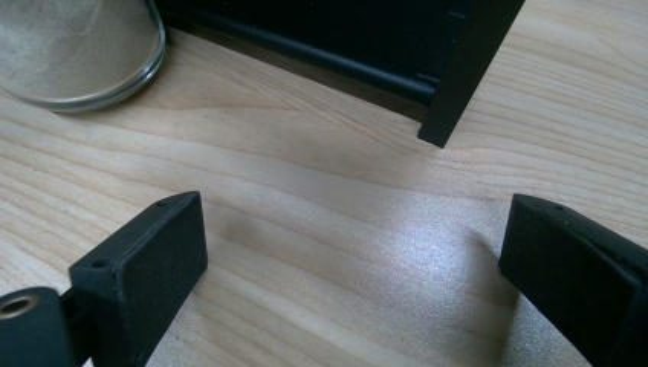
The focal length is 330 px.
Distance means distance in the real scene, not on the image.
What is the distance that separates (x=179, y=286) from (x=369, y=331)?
0.06 metres

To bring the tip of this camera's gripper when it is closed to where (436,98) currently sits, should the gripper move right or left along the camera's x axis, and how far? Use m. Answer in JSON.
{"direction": "right", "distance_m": 0.034}

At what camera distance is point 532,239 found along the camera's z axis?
83 millimetres

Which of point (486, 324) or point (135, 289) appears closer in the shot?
point (135, 289)

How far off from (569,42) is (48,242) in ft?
0.86

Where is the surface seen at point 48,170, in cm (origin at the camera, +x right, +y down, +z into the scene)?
(-11.7, -0.6, 14.0)

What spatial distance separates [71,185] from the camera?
0.14 m

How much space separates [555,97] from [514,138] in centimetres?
3.7

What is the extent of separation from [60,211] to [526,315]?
17.9 cm

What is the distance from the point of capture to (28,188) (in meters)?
0.14

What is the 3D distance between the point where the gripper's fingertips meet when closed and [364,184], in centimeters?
2.7

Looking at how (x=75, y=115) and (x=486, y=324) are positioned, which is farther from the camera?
(x=75, y=115)

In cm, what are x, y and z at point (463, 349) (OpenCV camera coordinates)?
(4.6, 5.4, 10.9)

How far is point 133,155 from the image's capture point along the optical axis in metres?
0.14

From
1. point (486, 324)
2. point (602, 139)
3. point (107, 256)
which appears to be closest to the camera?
point (107, 256)

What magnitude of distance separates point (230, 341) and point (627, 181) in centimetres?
17.0

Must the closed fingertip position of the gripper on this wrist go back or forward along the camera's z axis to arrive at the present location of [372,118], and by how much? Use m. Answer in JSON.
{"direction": "forward", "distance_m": 0.041}

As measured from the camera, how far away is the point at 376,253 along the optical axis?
124mm

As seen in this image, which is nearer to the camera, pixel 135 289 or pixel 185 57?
pixel 135 289

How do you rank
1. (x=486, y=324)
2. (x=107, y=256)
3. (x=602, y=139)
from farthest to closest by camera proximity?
(x=602, y=139)
(x=486, y=324)
(x=107, y=256)

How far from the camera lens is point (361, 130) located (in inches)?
5.90

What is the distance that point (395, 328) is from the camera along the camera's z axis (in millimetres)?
111

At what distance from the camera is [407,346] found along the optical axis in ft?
0.36

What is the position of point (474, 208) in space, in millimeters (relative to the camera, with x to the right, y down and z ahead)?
(61, 10, 132)

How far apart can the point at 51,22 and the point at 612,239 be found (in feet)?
0.58

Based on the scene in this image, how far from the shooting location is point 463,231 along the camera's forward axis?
128 mm

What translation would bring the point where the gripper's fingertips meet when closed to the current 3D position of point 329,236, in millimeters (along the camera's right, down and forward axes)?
(-6, 11, 14)
